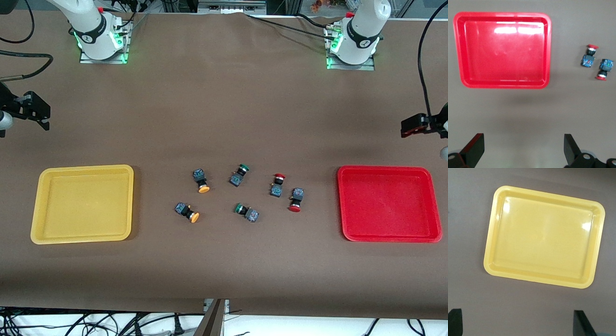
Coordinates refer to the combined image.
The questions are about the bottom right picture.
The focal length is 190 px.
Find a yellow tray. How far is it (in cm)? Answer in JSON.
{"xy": [543, 237], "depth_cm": 58.6}
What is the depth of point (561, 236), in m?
0.588
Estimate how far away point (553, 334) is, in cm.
60.2
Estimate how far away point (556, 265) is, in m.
0.593
